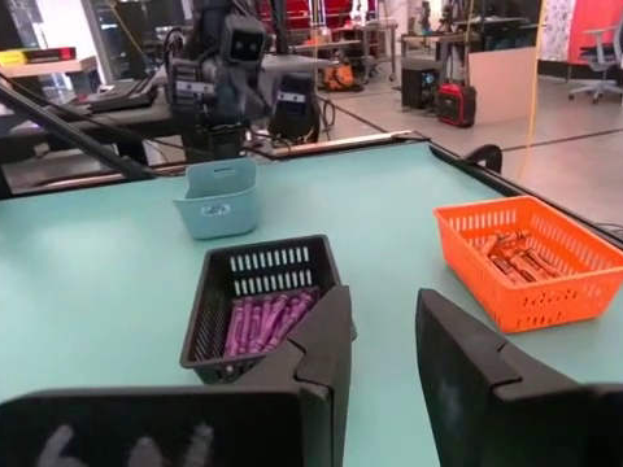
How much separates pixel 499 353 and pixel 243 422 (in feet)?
0.157

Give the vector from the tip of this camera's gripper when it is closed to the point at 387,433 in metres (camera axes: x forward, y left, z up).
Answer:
(0.162, -0.031, -0.111)

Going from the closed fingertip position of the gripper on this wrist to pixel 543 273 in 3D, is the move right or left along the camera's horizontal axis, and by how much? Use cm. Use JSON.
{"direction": "right", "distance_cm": 20.5}

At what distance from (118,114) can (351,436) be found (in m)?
1.104

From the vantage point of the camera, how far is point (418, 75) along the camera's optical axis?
156.81 inches

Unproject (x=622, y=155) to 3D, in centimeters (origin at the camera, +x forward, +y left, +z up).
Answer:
(282.6, -221.9, 56.2)

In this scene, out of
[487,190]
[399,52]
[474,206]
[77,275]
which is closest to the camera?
[474,206]

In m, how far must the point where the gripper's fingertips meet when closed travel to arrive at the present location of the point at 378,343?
0.253

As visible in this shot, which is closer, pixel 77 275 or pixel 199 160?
pixel 77 275

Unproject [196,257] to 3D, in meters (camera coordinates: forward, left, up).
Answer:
(0.510, 0.134, -0.028)

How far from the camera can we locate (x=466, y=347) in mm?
71

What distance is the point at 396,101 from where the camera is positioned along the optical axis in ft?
14.808

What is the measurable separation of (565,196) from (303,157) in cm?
215.4

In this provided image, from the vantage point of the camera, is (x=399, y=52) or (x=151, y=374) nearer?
(x=151, y=374)

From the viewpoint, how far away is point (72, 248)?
562 millimetres

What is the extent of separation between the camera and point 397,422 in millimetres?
277

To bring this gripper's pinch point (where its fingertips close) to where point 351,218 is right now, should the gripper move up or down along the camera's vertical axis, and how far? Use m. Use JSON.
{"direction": "up", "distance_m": 0.039}

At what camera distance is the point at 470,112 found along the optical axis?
3740mm

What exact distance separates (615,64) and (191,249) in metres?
4.666

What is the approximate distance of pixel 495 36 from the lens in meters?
3.795

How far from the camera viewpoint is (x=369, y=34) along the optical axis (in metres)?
4.197

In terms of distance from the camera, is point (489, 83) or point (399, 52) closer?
point (489, 83)

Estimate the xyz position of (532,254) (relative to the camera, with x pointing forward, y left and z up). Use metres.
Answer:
(0.411, -0.225, -0.022)

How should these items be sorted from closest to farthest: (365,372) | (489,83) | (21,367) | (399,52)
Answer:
(365,372) < (21,367) < (489,83) < (399,52)

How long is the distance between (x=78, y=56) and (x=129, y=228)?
1.822 m

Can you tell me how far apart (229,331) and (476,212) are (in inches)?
10.75

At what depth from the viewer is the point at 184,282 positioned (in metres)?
0.462
